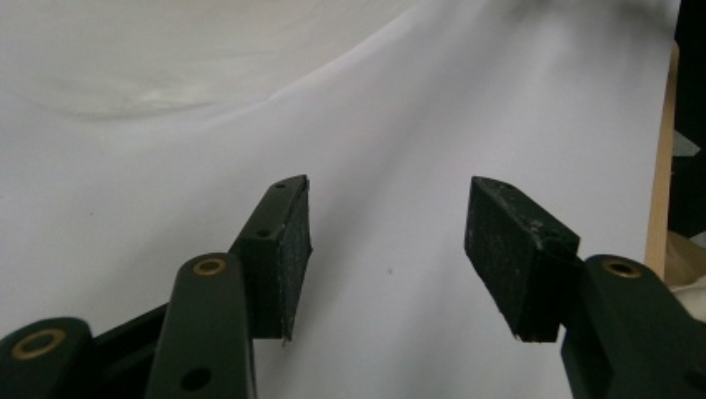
In camera coordinates, the spot at pixel (x=403, y=172) has a depth of 166 millimetres.
From the look of it, the spot at pixel (x=65, y=215) is 120 millimetres from the camera.
Comparing how far the spot at pixel (x=565, y=203) and the spot at pixel (x=167, y=177) are from the camera, the nearer is the spot at pixel (x=167, y=177).
